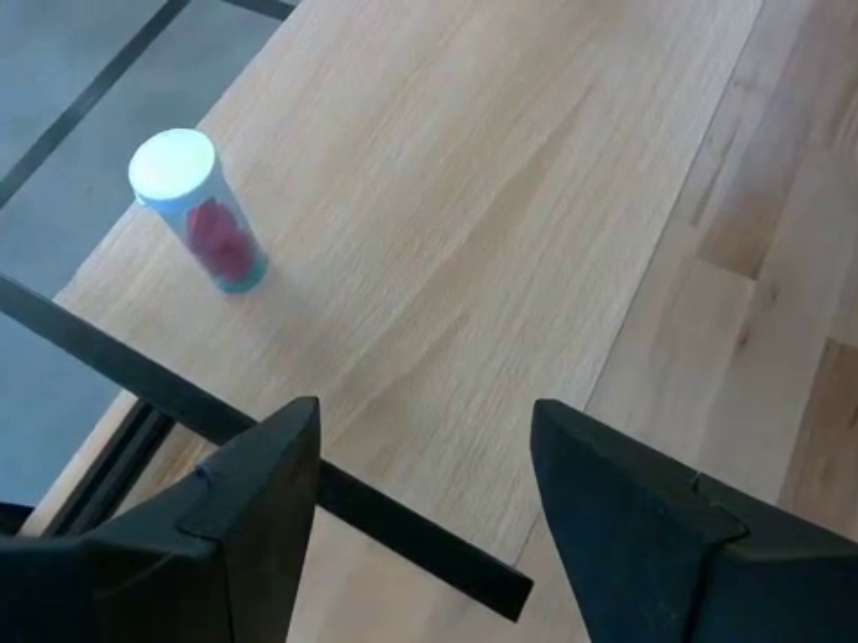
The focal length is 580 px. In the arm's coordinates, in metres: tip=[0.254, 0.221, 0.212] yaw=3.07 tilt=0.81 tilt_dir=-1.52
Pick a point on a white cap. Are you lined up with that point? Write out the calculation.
White cap: pixel (174, 163)
Spot straight below the gripper: (450, 499)
Error right in the picture ~ -0.073 m
Error up in the picture ~ 0.084 m
Picture right, in the arm's axes = (cos(yaw), sin(yaw)) = (cos(3.07), sin(3.07)) = (-0.997, 0.072)
Picture up, in the arm's axes = (-sin(yaw), cos(yaw)) = (-0.072, -0.997)
Move = error right * picture right + error up * picture up = -0.073 * (-0.997, 0.072) + 0.084 * (-0.072, -0.997) = (0.067, -0.089) m
Goal = tip + move = (0.254, 0.221) + (0.067, -0.089) = (0.321, 0.132) m
Length of the move = sqrt(0.067**2 + (-0.089)**2) = 0.111 m
Lined up (within 0.02 m)? 0.111 >= 0.02, so no
